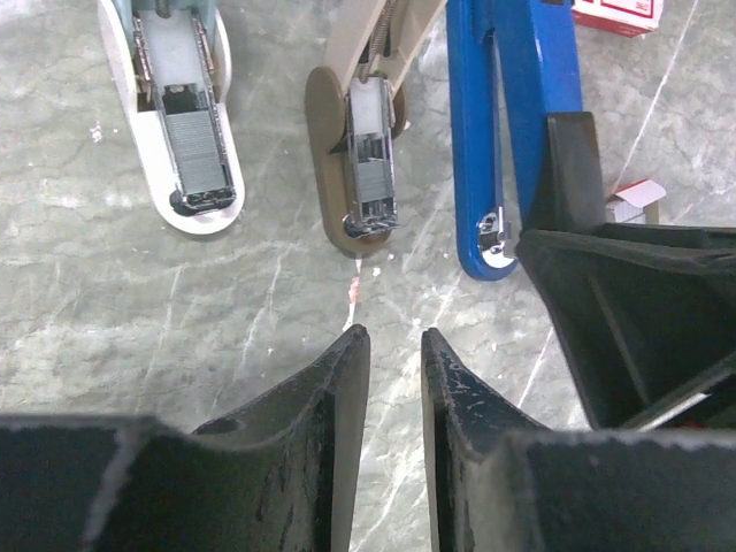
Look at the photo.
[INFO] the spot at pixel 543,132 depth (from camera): 175 millimeters.
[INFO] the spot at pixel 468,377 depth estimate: 102 millimeters.
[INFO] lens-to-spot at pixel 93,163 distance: 151 millimeters.
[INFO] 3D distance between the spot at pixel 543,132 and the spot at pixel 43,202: 160 millimeters.
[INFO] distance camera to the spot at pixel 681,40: 290 millimeters.
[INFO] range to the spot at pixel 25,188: 145 millimeters.
